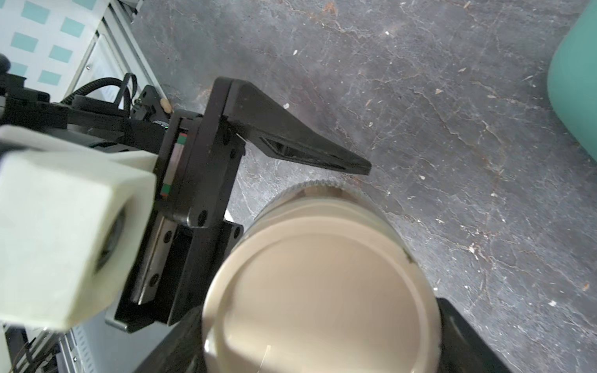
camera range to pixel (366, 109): 27 centimetres
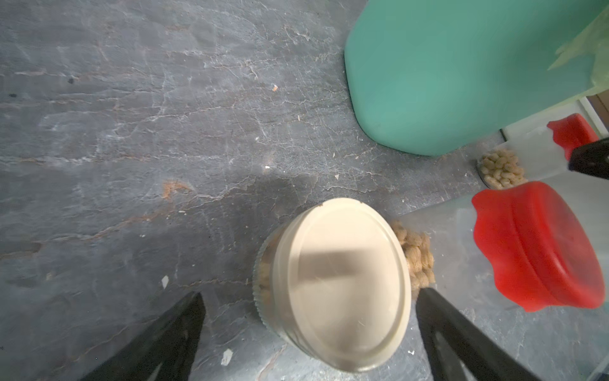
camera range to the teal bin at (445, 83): 19 centimetres
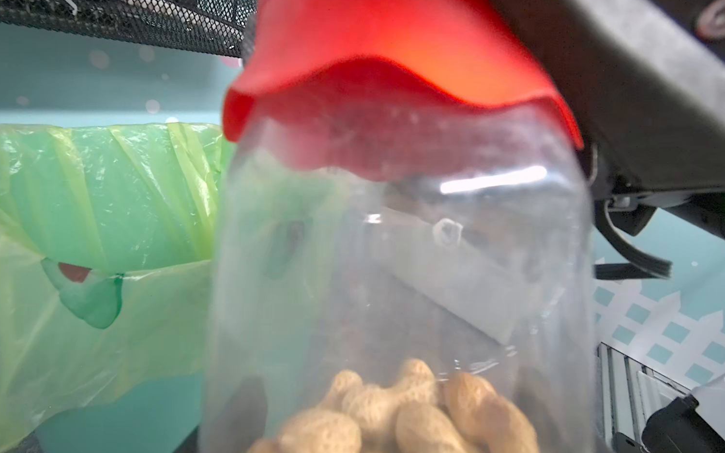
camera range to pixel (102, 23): 30 centimetres
